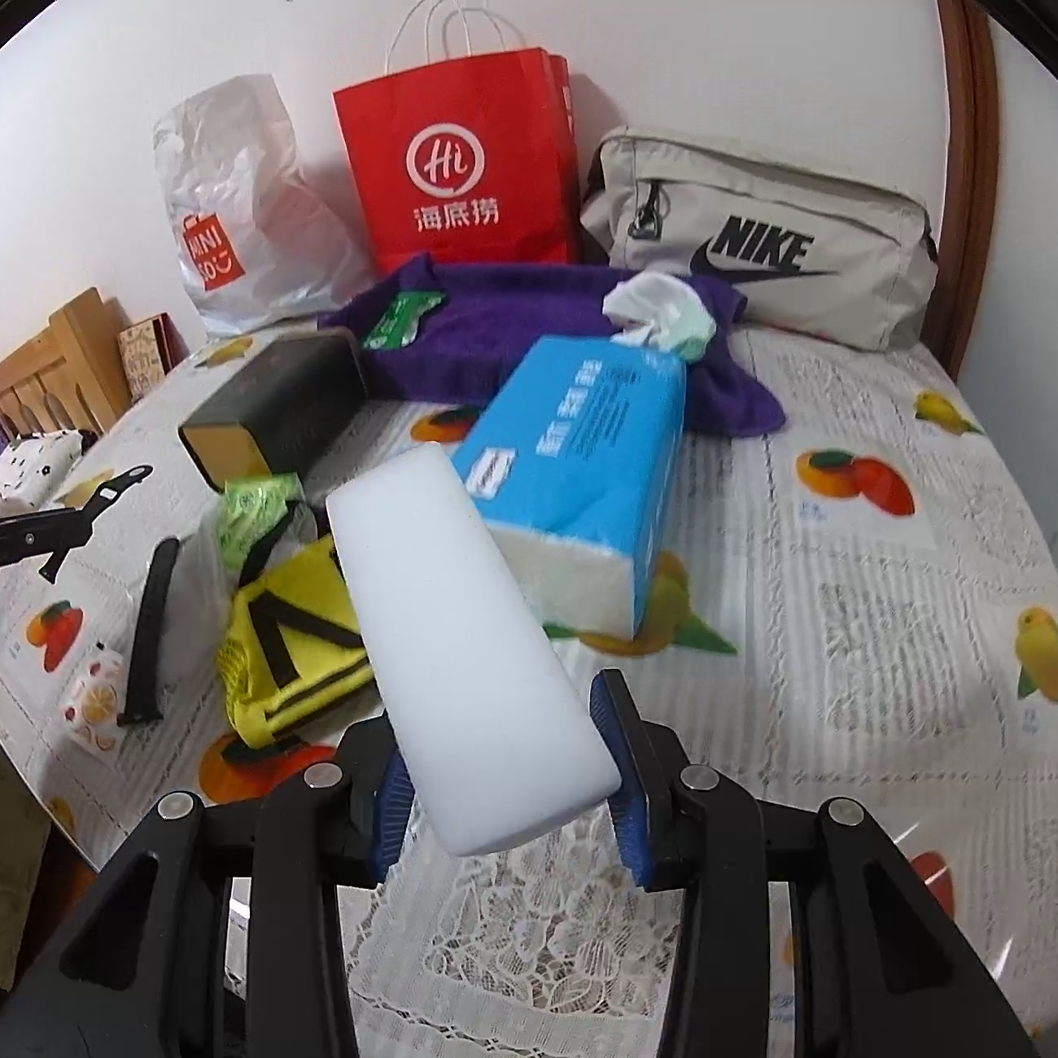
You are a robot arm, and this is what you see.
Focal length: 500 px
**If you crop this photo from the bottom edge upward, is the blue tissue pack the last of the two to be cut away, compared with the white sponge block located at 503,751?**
Yes.

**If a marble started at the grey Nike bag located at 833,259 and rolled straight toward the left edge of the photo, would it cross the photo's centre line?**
Yes.

